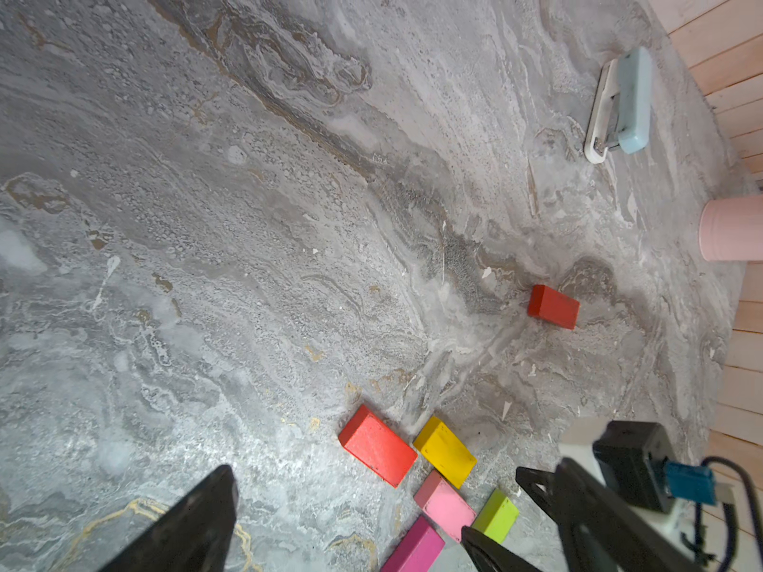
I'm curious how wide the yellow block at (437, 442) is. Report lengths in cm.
2.9 cm
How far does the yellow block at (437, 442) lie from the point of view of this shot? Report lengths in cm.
26.5 cm
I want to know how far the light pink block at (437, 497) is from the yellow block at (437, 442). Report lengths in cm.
4.5 cm
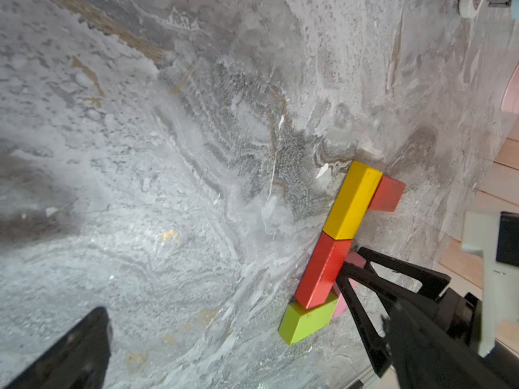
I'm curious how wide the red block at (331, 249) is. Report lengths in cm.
2.8 cm
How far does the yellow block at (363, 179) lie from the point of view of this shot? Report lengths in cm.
21.3 cm
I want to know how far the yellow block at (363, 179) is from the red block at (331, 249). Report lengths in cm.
5.8 cm
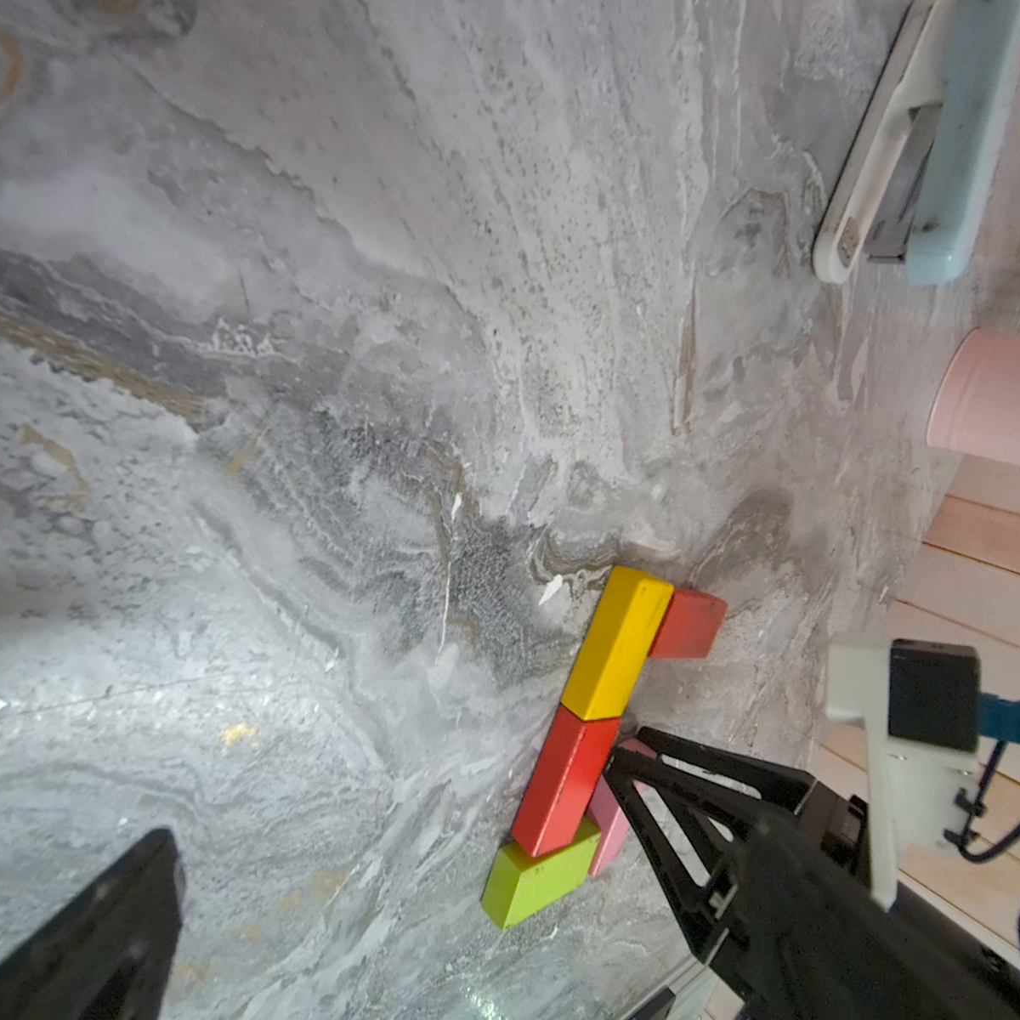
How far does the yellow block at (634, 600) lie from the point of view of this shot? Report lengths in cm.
22.2 cm
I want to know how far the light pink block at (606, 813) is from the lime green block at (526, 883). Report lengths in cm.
5.7 cm
